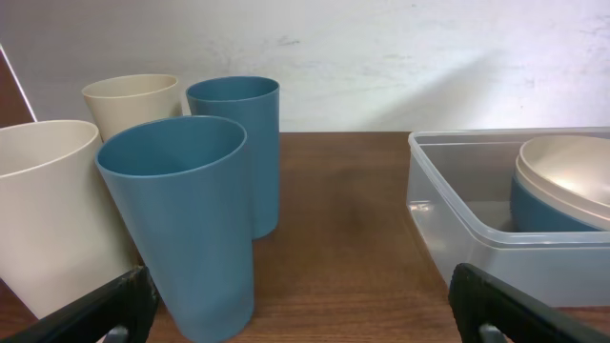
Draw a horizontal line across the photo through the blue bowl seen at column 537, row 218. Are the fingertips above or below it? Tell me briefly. The fingertips appear below the blue bowl seen at column 537, row 218 in the photo.
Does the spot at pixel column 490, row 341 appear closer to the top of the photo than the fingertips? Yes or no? No.
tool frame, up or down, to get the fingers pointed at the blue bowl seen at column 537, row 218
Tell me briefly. The gripper should go down.
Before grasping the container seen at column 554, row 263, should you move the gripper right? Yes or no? yes
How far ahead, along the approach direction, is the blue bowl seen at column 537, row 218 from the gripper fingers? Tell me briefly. The blue bowl: 18.3cm.
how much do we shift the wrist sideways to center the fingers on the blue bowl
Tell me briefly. Maybe 23.0cm to the right.
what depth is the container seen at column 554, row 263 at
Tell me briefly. Estimated at 23.2cm.
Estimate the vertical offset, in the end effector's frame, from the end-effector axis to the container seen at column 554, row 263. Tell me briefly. Move the gripper 9.2cm down.
